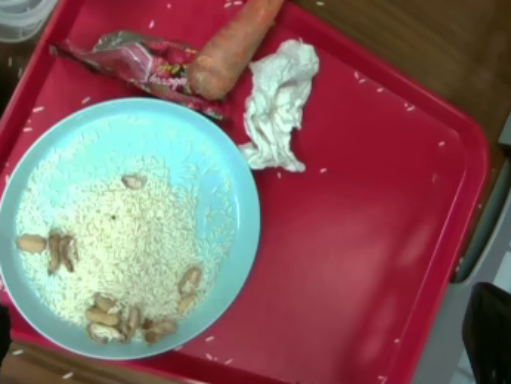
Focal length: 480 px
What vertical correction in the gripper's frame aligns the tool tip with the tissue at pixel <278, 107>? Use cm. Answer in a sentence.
The up/down offset of the tissue at pixel <278, 107> from the tool axis, in the end effector's frame, is 6.5 cm down.

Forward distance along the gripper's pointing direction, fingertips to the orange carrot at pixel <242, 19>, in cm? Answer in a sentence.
Moving straight along its axis, the tool tip reaches the level of the orange carrot at pixel <242, 19> after 27.6 cm.

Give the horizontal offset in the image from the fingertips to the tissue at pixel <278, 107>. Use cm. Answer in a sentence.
I need to move sideways to line up with the tissue at pixel <278, 107>, and the move is 3.2 cm right.

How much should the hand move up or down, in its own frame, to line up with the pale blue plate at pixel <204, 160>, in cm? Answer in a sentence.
The up/down move of the end effector in its own frame that lines it up with the pale blue plate at pixel <204, 160> is 10.1 cm down.

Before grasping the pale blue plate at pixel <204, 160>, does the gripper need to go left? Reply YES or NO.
YES

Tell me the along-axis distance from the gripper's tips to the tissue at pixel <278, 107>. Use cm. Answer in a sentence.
Measured along the approach axis, the fingertips are short of the tissue at pixel <278, 107> by 26.4 cm.

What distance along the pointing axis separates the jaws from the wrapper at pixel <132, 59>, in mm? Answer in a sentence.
Looking down the gripper's axis, the fingertips are behind the wrapper at pixel <132, 59> by 260 mm.

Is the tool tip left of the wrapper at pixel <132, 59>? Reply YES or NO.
NO

